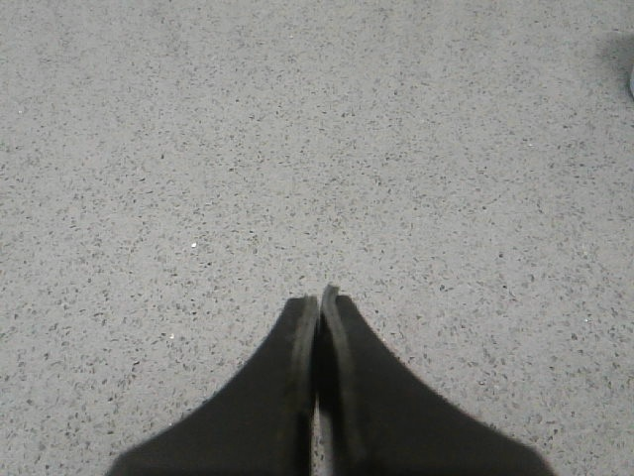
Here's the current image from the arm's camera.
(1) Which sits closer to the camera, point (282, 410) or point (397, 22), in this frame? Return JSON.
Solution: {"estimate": "point (282, 410)"}
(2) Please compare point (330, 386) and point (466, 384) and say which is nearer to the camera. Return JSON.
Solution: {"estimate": "point (330, 386)"}
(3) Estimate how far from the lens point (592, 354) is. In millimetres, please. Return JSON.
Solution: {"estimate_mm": 245}
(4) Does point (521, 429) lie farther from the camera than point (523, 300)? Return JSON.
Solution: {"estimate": false}
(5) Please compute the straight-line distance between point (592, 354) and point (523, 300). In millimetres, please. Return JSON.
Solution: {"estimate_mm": 40}
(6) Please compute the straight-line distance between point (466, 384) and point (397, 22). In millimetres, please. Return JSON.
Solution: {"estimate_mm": 292}
